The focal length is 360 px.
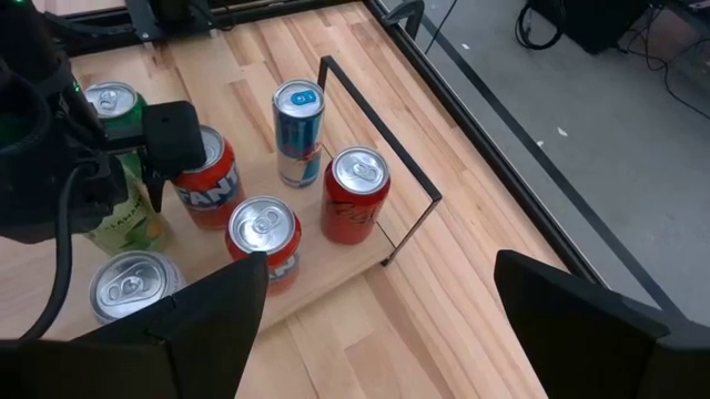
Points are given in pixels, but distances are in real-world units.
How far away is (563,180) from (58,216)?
1.902m

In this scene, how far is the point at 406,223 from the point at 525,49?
2.138m

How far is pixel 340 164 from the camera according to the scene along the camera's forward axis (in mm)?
344

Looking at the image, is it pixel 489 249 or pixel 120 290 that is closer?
pixel 120 290

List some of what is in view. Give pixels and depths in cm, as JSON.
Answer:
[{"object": "orange Fanta can", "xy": [211, 176], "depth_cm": 32.9}, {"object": "silver-topped can", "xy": [132, 282], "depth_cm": 26.9}, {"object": "blue-white can", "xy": [296, 126], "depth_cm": 36.3}, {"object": "red can", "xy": [355, 194], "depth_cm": 33.2}, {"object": "red-white can", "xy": [264, 232], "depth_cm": 30.1}]

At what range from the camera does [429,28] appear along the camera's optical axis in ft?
6.999

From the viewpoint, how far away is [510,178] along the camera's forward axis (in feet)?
1.847

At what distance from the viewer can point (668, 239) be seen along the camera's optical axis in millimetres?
1630

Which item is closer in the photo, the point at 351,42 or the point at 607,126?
the point at 351,42

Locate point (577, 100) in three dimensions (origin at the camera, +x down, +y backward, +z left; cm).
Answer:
(-56.5, -199.7, -125.9)

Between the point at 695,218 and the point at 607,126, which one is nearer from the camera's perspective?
the point at 695,218

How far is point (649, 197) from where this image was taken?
1.730 metres

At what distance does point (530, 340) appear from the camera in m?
0.089

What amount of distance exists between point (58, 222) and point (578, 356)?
0.252 meters

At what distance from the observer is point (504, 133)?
1.787 m

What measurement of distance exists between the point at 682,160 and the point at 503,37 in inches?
46.76

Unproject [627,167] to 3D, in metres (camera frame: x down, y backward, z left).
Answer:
(-0.168, -1.804, -1.391)

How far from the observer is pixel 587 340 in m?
0.071
